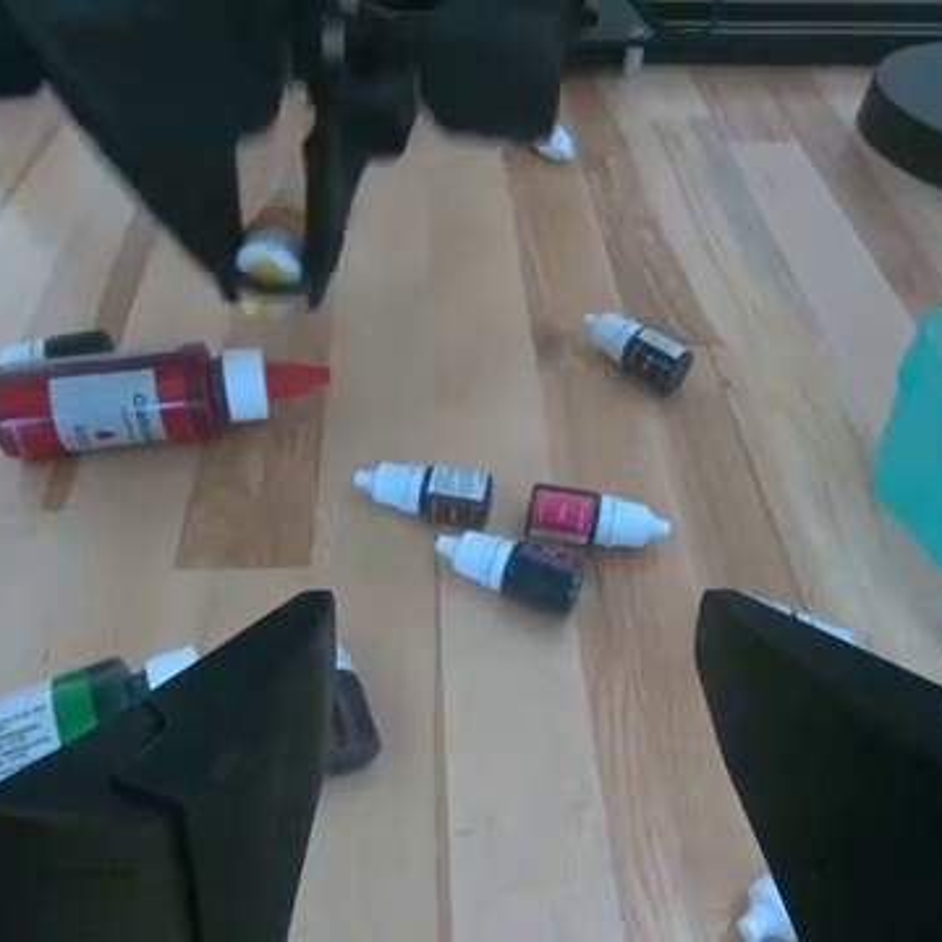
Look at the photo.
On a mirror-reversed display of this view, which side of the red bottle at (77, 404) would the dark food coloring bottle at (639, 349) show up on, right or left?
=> Left
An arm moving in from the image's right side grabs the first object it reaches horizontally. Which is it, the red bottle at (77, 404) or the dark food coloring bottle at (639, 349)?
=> The dark food coloring bottle
